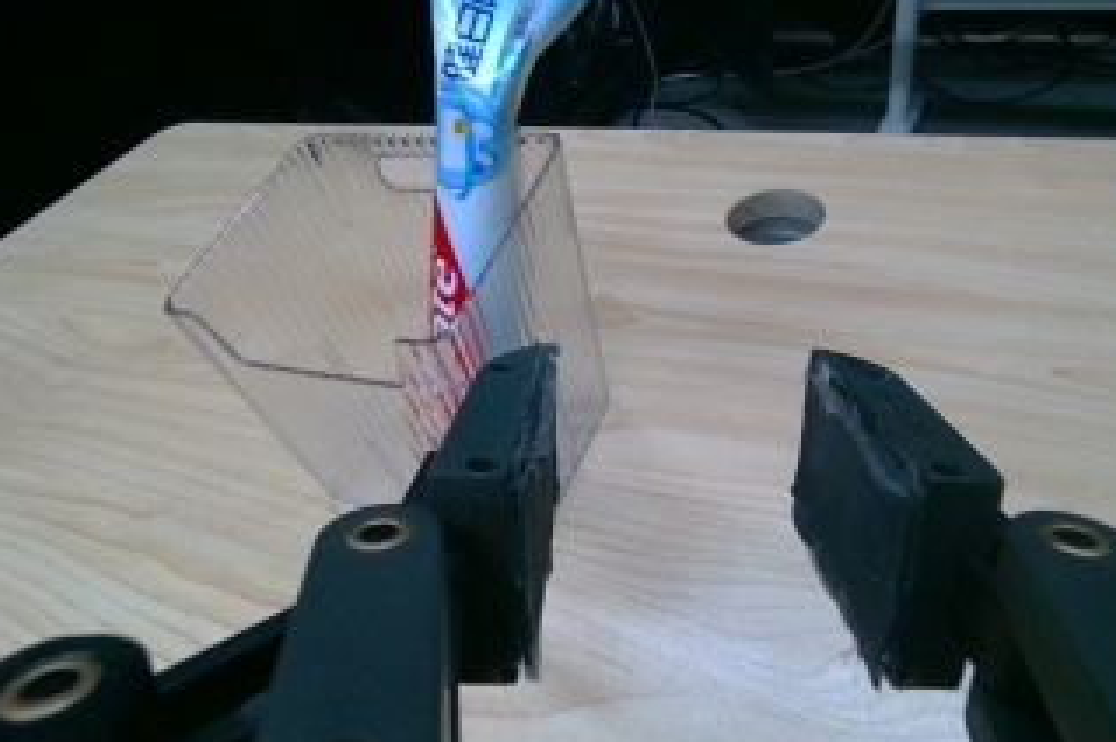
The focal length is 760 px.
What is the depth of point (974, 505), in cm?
7.2
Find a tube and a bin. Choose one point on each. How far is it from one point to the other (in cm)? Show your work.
Tube: at (474, 159), depth: about 20.7 cm
Bin: at (313, 341), depth: about 29.5 cm
Gap across the image: about 9.1 cm
Depth gap = 29.5 - 20.7 = 8.8 cm
Straight-line distance = sqrt(gap across the image^2 + depth gap^2) = sqrt(9.1^2 + 8.8^2) = 12.7 cm
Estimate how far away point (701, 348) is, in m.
0.331
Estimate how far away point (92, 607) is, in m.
0.296
